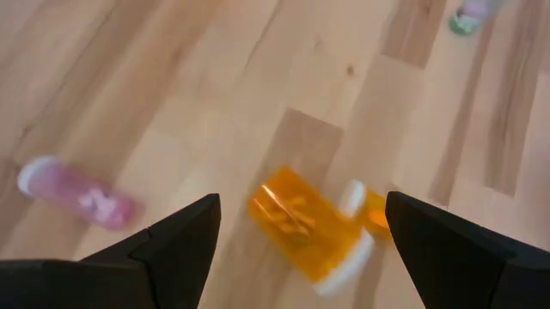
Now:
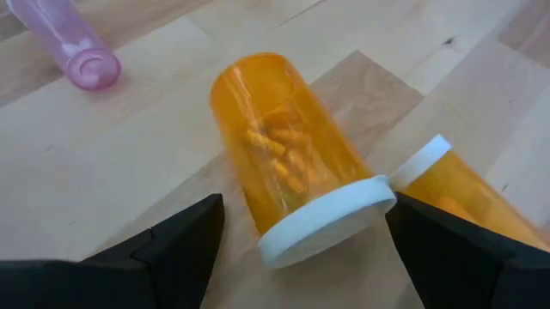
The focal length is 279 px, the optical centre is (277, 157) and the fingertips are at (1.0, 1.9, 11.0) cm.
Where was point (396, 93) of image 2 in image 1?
[325, 135]
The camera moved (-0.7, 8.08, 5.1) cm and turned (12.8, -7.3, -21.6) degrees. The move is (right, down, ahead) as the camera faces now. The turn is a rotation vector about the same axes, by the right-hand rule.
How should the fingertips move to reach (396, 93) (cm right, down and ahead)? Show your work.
Same point in image 1: (325, 135)
Lens distortion: small
Without the rotation = (325, 135) rotated by (-12.8, 7.3, 21.6) degrees = (356, 224)
Parallax in y = 224 − 93 = 131 px
Pixels from centre = 224 − 157 = 67 px
Depth = (focal length × move down − pixels from centre × move ahead) ÷ parallax = (279 × 8.08 − 67 × 5.1) ÷ 131 = (2254.32 − 341.7) ÷ 131 = 1912.62 ÷ 131 = 14.6 cm
Right of the camera = (x − centre x) × depth ÷ focal length = (396 − 277) × 14.6 ÷ 279 = 6.2 cm
Down from the camera = (y − centre y) × depth ÷ focal length = (93 − 157) × 14.6 ÷ 279 = -3.3 cm
Offset = (right, down, depth) − fingertips = (6.2, -3.3, 14.6) − (1.0, 1.9, 11.0) = (5.2, -5.2, 3.6) cm
If I closed now, would that point be between the fingertips? no
